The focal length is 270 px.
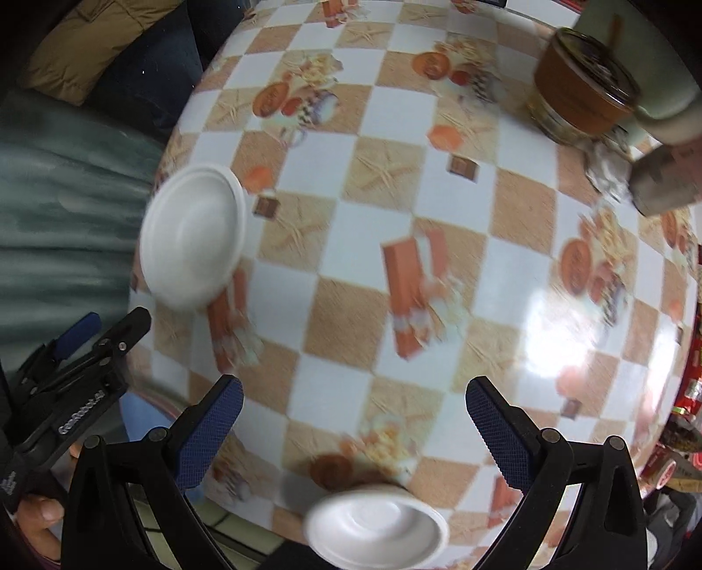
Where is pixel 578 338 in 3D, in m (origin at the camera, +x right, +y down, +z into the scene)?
(0.206, 0.037, 0.174)

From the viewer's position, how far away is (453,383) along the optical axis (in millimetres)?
199

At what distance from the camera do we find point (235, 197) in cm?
20.1

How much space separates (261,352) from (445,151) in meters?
0.24

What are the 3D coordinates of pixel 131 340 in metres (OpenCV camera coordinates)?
(-0.113, 0.023, 0.105)

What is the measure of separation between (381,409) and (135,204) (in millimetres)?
738

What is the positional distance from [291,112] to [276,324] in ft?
0.69

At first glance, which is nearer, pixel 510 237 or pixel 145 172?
pixel 510 237

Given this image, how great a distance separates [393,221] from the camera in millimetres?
208

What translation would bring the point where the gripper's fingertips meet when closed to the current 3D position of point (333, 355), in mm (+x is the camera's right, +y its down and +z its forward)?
(-14, 12, 87)

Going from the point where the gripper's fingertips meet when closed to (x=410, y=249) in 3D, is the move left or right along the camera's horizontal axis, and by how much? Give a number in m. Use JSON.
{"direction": "right", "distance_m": 0.047}

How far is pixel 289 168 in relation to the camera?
0.22 metres

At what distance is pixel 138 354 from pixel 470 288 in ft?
1.23

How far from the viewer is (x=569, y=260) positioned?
177 millimetres

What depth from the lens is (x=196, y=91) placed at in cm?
24.5

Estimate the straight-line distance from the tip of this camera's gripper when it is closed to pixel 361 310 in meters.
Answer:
0.09

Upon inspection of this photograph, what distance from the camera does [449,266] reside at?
20.0 centimetres

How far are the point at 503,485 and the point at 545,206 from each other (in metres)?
0.27

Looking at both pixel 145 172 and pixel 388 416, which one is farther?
pixel 145 172

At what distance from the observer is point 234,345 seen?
23.2 cm

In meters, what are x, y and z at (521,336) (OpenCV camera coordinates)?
(0.142, 0.033, 0.187)

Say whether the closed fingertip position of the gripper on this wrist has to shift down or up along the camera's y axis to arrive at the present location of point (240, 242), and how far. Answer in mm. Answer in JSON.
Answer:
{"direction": "up", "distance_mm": 80}

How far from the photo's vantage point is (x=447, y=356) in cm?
20.0

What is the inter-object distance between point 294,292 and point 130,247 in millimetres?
608

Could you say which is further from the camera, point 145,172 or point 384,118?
point 145,172
